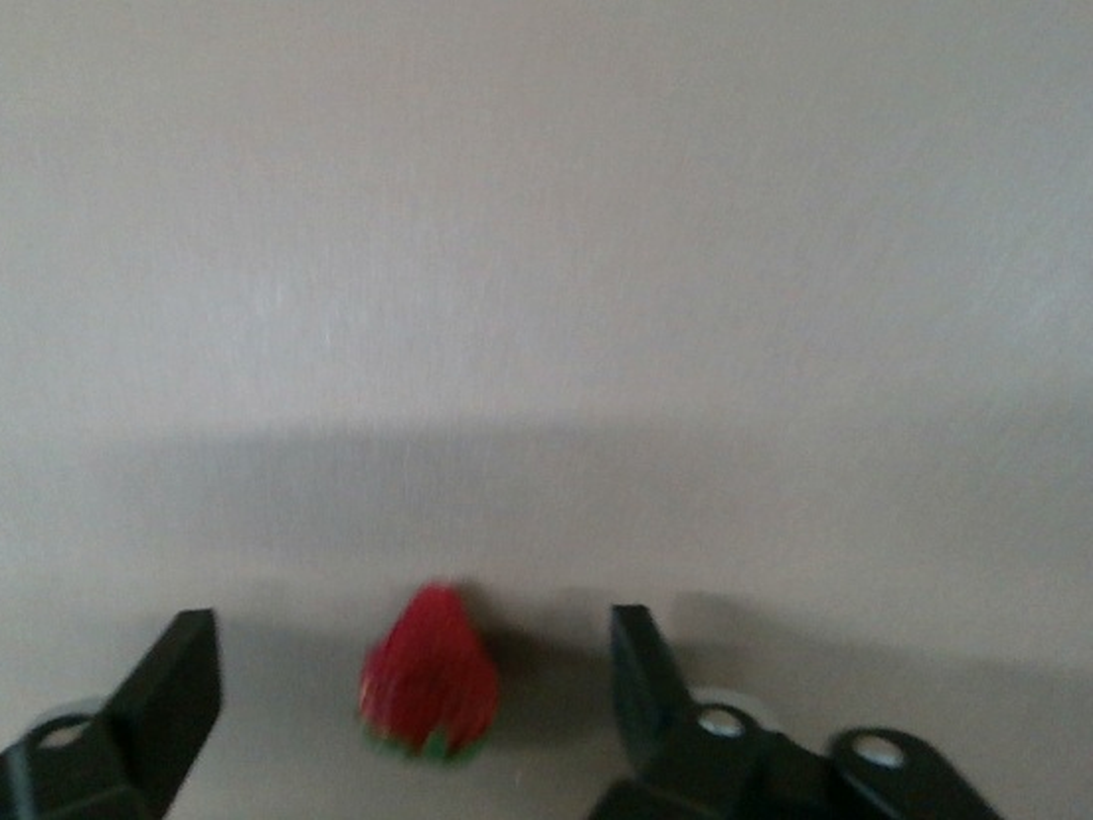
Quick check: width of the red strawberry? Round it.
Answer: 3 cm.
